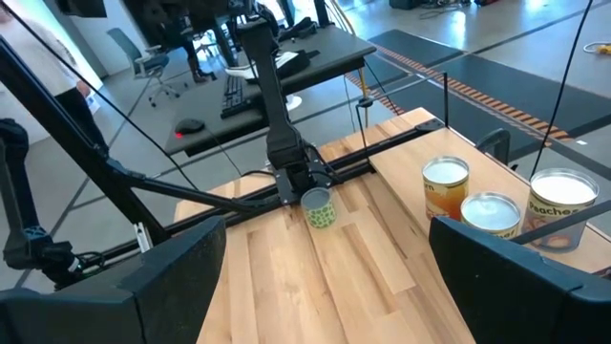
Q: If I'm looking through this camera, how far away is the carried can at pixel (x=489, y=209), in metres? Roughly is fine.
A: 0.40 meters
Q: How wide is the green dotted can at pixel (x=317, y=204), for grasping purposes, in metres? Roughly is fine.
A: 0.06 meters
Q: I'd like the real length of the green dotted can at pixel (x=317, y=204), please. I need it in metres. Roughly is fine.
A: 0.08 meters
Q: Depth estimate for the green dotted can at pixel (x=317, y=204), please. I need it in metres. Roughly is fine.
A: 0.64 meters
